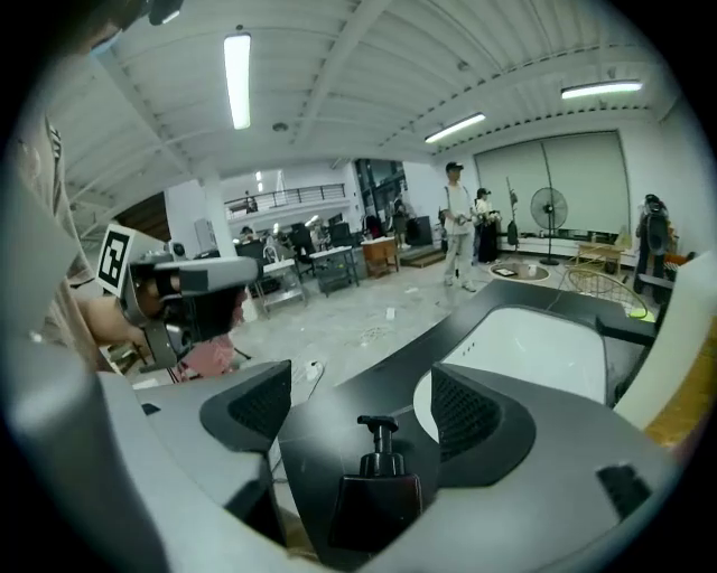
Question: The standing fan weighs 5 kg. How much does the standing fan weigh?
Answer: The standing fan weighs 5 kg.

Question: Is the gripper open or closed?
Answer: It is open.

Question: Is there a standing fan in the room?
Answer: Yes, a standing fan is in the background.

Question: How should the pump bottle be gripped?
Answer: Grip it around the body and keep it upright, without pressing down on the pump.

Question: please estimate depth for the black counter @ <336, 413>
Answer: The black counter @ <336, 413> lies at roughly 0.8 feet from the camera.

